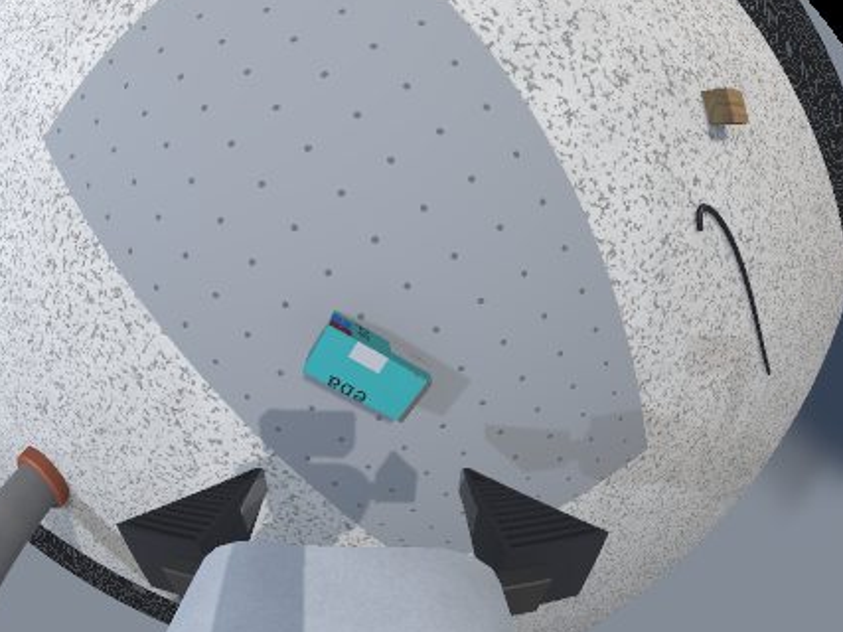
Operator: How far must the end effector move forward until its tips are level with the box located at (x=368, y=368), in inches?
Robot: About 3.1 in.
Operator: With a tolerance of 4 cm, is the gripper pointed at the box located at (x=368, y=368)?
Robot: Yes
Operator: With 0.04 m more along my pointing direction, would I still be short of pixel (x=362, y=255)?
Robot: Yes
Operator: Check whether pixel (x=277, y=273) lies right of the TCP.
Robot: No
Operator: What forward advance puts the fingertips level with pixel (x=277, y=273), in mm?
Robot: 96 mm.
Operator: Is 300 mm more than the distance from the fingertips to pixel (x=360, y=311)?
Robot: Yes
